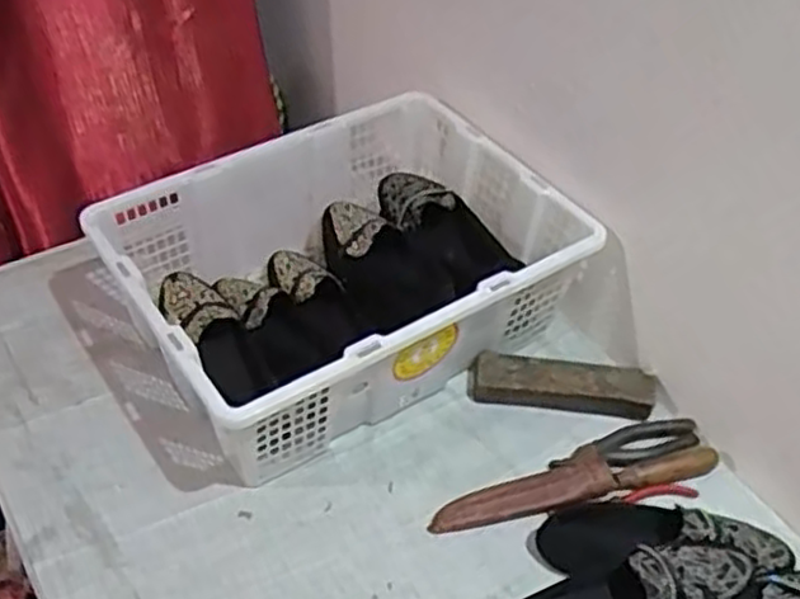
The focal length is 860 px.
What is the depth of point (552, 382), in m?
0.96
